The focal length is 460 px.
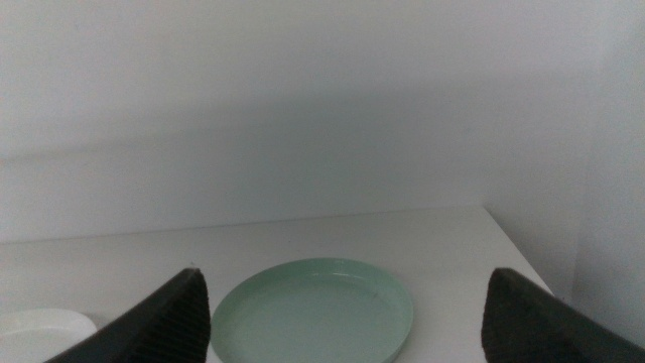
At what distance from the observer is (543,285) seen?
470 millimetres

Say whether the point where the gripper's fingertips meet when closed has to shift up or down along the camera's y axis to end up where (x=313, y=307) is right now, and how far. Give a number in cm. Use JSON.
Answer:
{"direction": "down", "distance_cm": 9.6}

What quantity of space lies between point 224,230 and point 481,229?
0.35 meters

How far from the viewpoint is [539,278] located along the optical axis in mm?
483

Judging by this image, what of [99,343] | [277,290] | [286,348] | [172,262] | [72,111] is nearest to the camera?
[99,343]

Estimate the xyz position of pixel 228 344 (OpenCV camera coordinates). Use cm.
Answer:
(-8.6, 14.9, 41.8)

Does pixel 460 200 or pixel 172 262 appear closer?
pixel 172 262

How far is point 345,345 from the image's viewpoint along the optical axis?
15.99 inches

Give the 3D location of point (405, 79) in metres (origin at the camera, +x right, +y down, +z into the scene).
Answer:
(0.110, -0.134, 0.605)

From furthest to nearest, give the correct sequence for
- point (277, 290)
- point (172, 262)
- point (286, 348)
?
point (172, 262)
point (277, 290)
point (286, 348)

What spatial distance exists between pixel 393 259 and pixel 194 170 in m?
0.31

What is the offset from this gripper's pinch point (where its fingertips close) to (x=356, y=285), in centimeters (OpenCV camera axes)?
(3.0, 8.2, 37.4)

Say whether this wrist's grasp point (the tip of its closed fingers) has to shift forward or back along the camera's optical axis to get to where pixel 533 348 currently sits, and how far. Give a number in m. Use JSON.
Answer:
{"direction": "back", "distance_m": 0.024}

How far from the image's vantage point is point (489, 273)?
50.1 cm

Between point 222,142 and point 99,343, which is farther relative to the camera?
point 222,142

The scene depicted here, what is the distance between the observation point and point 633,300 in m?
0.56

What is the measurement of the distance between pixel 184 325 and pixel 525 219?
26.08 inches

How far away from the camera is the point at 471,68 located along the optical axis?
0.60m

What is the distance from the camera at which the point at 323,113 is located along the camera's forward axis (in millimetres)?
624

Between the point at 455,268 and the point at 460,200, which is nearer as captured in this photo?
the point at 455,268

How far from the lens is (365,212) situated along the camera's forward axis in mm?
675

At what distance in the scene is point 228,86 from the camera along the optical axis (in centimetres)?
61.2

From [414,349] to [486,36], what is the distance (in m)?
0.40

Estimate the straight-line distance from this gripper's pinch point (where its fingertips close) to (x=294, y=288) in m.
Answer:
0.39

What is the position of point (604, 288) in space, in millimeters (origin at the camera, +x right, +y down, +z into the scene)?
(381, 147, 619)

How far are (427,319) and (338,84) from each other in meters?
0.32

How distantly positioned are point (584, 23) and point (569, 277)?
1.233ft
